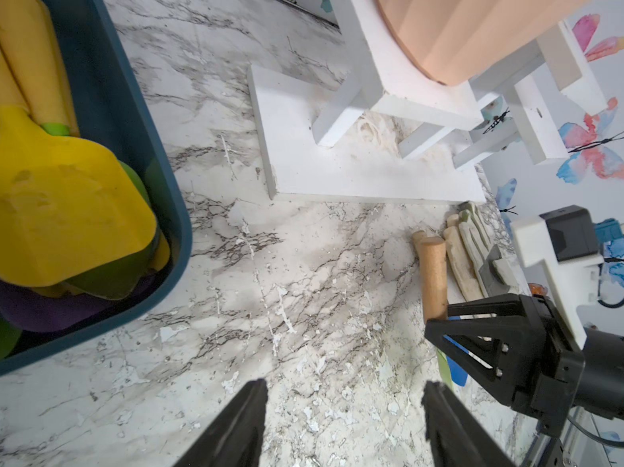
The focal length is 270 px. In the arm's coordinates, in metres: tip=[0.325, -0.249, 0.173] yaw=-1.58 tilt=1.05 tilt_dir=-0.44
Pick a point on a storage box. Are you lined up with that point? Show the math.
Storage box: at (117, 82)
Going straight down, the gripper lands at: (227, 385)
Offset right in the image ≈ -0.118 m
Offset up in the image ≈ 0.180 m
Image right, in the arm's axes = (cos(yaw), sin(yaw)) = (cos(-1.58), sin(-1.58)) = (-0.009, -1.000)
Image up, in the arm's axes = (-sin(yaw), cos(yaw)) = (1.000, -0.009)
Move = offset right × image right + offset up × image up = -0.118 × (-0.009, -1.000) + 0.180 × (1.000, -0.009) = (0.181, 0.116) m
Goal = tip + move = (0.325, -0.249) + (0.181, 0.116) = (0.506, -0.133) m
Distance to move = √(0.181² + 0.116²) = 0.215 m
Lined up (within 0.02 m)? 0.215 ≥ 0.02, so no
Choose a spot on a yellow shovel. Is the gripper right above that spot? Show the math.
Yellow shovel: at (53, 207)
Going straight down, the gripper lands at: (227, 385)
Offset right in the image ≈ -0.123 m
Offset up in the image ≈ 0.091 m
Image right, in the arm's axes = (cos(yaw), sin(yaw)) = (cos(-1.58), sin(-1.58)) = (-0.009, -1.000)
Image up, in the arm's axes = (-sin(yaw), cos(yaw)) = (1.000, -0.009)
Move = offset right × image right + offset up × image up = -0.123 × (-0.009, -1.000) + 0.091 × (1.000, -0.009) = (0.092, 0.122) m
Goal = tip + move = (0.325, -0.249) + (0.092, 0.122) = (0.417, -0.127) m
Distance to move = √(0.092² + 0.122²) = 0.153 m
Lined up (within 0.02 m)? 0.153 ≥ 0.02, so no
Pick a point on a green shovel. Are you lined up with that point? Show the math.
Green shovel: at (433, 273)
Going straight down, the gripper lands at: (227, 385)
Offset right in the image ≈ 0.123 m
Offset up in the image ≈ 0.080 m
Image right, in the arm's axes = (cos(yaw), sin(yaw)) = (cos(-1.58), sin(-1.58)) = (-0.009, -1.000)
Image up, in the arm's axes = (-sin(yaw), cos(yaw)) = (1.000, -0.009)
Move = offset right × image right + offset up × image up = 0.123 × (-0.009, -1.000) + 0.080 × (1.000, -0.009) = (0.079, -0.124) m
Goal = tip + move = (0.325, -0.249) + (0.079, -0.124) = (0.404, -0.373) m
Distance to move = √(0.079² + (-0.124)²) = 0.147 m
Lined up (within 0.02 m)? 0.147 ≥ 0.02, so no
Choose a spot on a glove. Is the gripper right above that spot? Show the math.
Glove: at (471, 247)
Going straight down, the gripper lands at: (227, 385)
Offset right in the image ≈ 0.360 m
Offset up in the image ≈ 0.195 m
Image right, in the arm's axes = (cos(yaw), sin(yaw)) = (cos(-1.58), sin(-1.58)) = (-0.009, -1.000)
Image up, in the arm's axes = (-sin(yaw), cos(yaw)) = (1.000, -0.009)
Move = offset right × image right + offset up × image up = 0.360 × (-0.009, -1.000) + 0.195 × (1.000, -0.009) = (0.192, -0.362) m
Goal = tip + move = (0.325, -0.249) + (0.192, -0.362) = (0.517, -0.611) m
Distance to move = √(0.192² + (-0.362)²) = 0.410 m
Lined up (within 0.02 m)? 0.410 ≥ 0.02, so no
